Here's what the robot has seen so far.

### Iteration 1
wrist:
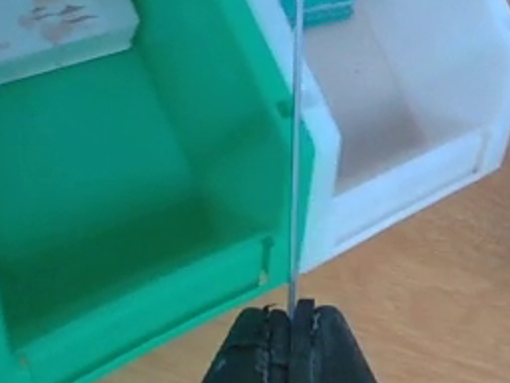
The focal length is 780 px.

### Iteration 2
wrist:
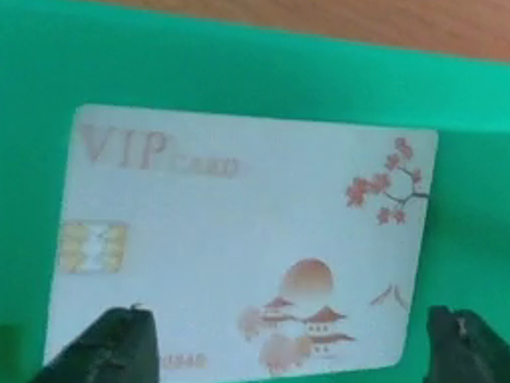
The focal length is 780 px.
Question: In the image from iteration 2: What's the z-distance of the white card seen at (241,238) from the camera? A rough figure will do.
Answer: 6in

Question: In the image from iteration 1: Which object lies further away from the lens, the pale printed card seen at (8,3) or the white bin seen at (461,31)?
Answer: The white bin

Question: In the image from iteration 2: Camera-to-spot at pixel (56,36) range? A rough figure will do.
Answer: 3in

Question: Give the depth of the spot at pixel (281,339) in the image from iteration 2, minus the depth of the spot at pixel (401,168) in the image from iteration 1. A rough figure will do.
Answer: -6in

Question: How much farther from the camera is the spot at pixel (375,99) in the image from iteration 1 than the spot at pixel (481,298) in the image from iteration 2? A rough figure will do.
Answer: 9in

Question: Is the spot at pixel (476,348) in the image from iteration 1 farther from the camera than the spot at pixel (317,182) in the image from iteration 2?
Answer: Yes

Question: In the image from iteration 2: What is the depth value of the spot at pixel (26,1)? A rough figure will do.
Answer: 3in

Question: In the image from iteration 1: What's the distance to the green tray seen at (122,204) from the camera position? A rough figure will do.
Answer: 12in

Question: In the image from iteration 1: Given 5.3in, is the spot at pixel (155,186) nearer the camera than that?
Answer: No

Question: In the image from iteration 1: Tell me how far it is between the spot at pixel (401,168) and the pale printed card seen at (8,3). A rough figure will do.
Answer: 7in

